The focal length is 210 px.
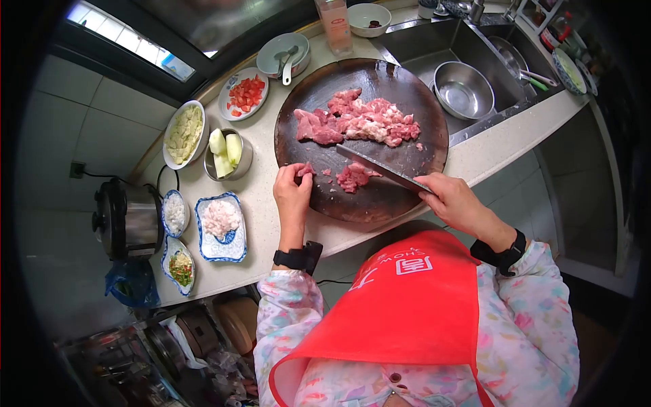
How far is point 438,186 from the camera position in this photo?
268 mm

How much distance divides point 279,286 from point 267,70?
1.761ft

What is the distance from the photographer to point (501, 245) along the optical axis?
0.22 metres

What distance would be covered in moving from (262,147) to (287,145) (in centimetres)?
10.2

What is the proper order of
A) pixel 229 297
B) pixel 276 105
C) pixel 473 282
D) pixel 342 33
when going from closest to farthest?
pixel 473 282, pixel 342 33, pixel 276 105, pixel 229 297

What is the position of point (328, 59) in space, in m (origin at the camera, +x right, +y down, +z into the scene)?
(-0.008, -0.403, 0.511)

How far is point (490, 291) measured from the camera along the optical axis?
0.607 feet

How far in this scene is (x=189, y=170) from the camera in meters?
0.57

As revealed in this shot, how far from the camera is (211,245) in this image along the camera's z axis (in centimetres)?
51.5

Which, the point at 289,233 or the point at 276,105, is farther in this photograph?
the point at 276,105

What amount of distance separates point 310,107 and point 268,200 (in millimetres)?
245

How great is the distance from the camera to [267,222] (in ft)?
1.62

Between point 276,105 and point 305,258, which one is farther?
point 276,105

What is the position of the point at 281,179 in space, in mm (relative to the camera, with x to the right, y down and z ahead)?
(-88, -32, 365)

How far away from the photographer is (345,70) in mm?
435

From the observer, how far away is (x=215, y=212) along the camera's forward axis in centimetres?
50.0

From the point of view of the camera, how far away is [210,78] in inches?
19.94

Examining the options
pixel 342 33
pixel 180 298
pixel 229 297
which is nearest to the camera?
pixel 342 33

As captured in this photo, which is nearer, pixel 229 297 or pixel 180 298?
pixel 180 298

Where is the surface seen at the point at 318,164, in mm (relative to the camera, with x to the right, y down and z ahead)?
(-24, -66, 425)

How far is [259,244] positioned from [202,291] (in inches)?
12.69

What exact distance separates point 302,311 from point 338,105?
41.1cm

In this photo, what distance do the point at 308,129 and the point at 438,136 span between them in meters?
0.28
